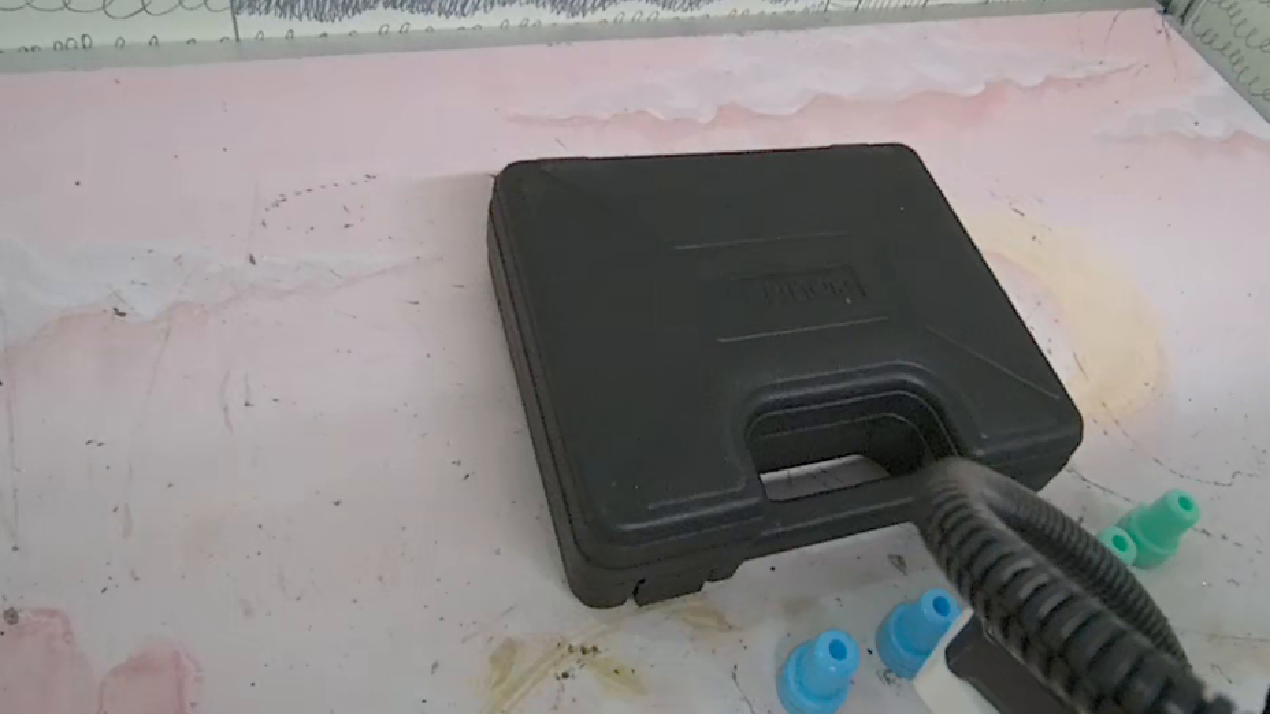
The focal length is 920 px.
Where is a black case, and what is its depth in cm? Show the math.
Location: (756, 309)
Edge pixels: (736, 154), (833, 537)
Apparent span = sqrt((833 - 736)^2 + (537 - 154)^2) = 395 px
Real span: about 18.1 cm
Depth = focal length * real span / apparent span = 920 * 18.1 / 395 = 42.2 cm
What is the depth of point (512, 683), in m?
0.344
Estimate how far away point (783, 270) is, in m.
0.415
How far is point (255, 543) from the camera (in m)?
0.350
